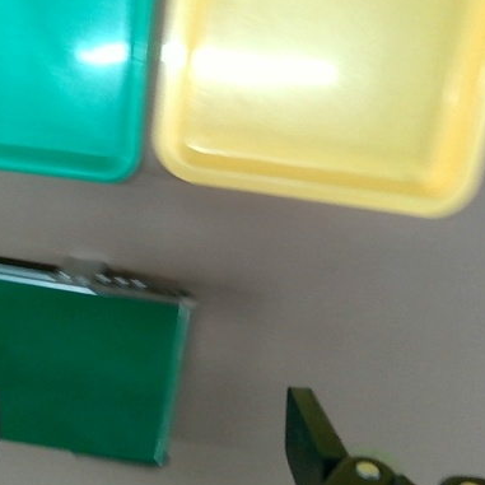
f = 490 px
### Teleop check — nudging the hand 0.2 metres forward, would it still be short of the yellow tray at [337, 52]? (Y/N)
Y

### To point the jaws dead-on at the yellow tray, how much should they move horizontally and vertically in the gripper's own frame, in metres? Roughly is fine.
Slide 0.15 metres right and 0.17 metres up.

